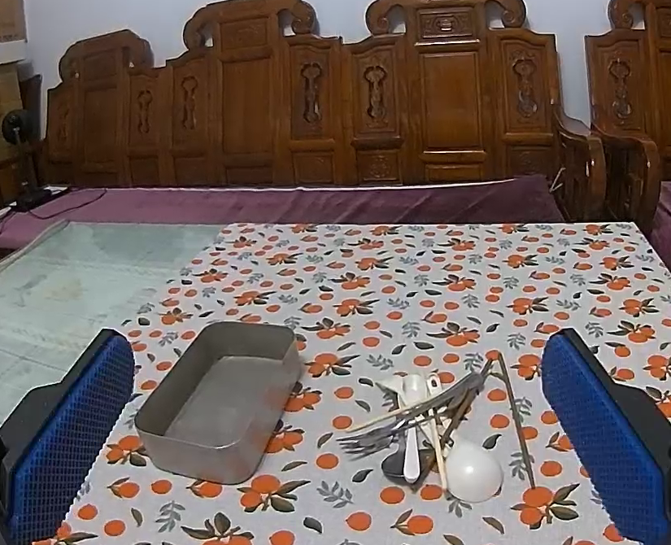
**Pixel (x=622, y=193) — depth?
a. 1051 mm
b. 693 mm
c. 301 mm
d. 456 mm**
a

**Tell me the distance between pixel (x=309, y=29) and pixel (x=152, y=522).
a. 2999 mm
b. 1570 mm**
b

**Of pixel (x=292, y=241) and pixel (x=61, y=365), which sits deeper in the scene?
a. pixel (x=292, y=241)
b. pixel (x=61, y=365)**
a

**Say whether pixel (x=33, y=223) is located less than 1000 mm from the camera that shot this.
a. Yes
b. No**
b

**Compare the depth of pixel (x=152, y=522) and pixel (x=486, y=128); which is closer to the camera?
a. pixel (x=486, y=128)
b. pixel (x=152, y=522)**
b

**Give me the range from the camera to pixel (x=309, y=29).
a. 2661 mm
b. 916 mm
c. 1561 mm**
c

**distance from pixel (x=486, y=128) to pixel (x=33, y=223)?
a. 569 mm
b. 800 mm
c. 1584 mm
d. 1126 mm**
c

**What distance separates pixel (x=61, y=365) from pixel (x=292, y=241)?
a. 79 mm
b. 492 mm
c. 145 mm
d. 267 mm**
b

